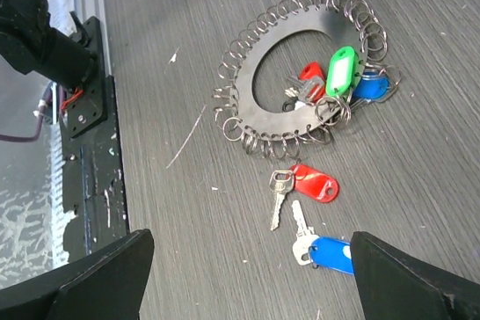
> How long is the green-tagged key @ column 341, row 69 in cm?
I'd say 4.4 centimeters.
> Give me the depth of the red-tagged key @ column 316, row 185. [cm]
The camera is 28.0 centimeters from the red-tagged key @ column 316, row 185.
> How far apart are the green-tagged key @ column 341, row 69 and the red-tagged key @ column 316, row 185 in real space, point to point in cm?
~9.4 centimeters
